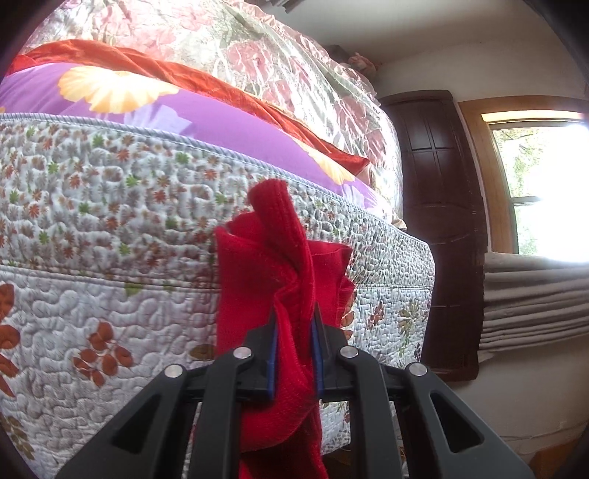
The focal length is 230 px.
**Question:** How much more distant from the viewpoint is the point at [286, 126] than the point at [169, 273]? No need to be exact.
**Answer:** roughly 418 mm

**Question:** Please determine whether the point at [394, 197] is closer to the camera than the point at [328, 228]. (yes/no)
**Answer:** no

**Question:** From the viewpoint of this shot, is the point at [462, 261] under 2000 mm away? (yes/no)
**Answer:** yes

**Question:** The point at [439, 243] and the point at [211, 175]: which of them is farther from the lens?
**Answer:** the point at [439, 243]

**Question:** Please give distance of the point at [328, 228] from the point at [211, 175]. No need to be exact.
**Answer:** roughly 197 mm

